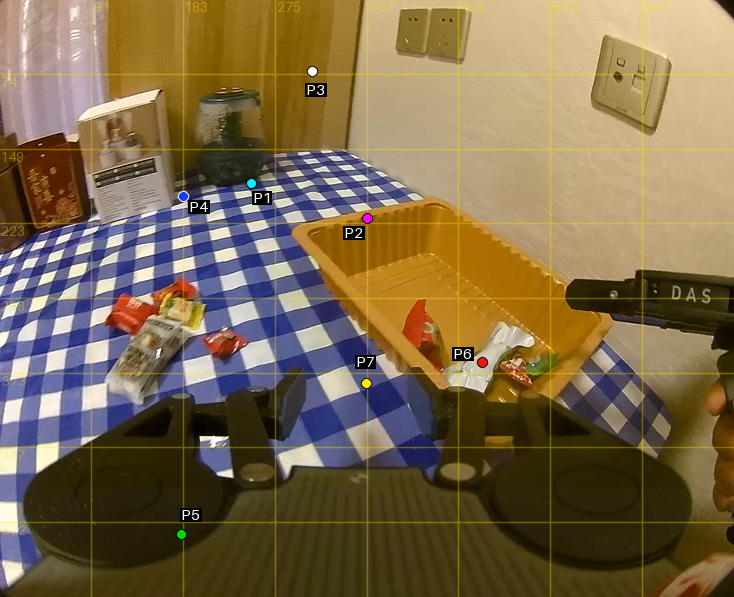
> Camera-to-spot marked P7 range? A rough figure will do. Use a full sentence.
The range from the camera to the spot marked P7 is 28 cm.
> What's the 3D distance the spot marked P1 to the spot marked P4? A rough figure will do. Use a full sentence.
From the spot marked P1 to the spot marked P4 it is 12 cm.
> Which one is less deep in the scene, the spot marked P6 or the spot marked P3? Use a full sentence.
Of the spot marked P6 and the spot marked P3, the camera is closer to the spot marked P6.
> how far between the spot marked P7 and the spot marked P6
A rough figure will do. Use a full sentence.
The distance of the spot marked P7 from the spot marked P6 is about 10 cm.
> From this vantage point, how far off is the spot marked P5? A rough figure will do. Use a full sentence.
From the viewpoint of this photo, the spot marked P5 is 4 cm away.
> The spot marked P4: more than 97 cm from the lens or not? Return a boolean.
false
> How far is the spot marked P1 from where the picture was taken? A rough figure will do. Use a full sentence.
From the viewpoint of this photo, the spot marked P1 is 57 cm away.
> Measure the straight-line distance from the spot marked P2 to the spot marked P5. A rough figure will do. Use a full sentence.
The actual distance between the spot marked P2 and the spot marked P5 is close to 35 cm.
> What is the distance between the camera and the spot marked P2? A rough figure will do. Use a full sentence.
From the look of it, the spot marked P2 is 37 cm from the camera.
